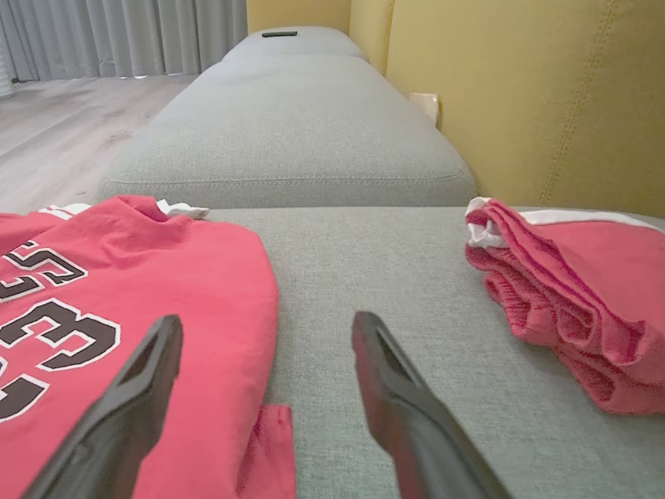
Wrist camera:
Give the depth of the point at (230, 107) relative to the camera.
77.3 centimetres
The point at (287, 160) — depth?
59.8 centimetres
How far away from the viewer does the point at (46, 314) sit?
21.9 centimetres
What's the distance between the point at (230, 107) and the yellow backrest at pixel (568, 63)?
51.1 centimetres
